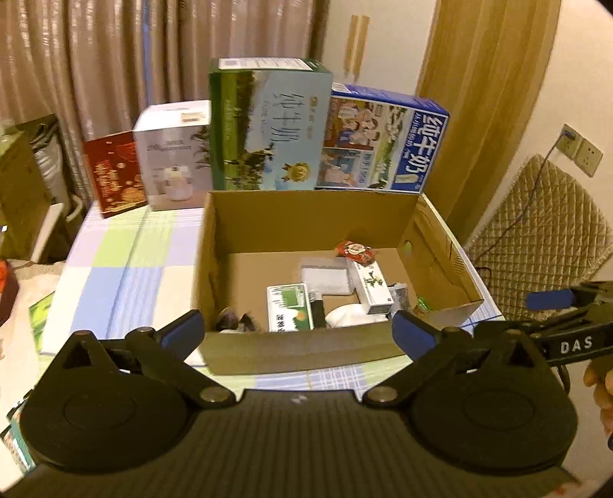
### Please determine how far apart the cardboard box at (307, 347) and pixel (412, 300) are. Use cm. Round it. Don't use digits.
twenty-four centimetres

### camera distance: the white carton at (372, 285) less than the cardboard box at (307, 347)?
no

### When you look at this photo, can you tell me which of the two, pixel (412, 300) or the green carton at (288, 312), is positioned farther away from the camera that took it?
pixel (412, 300)

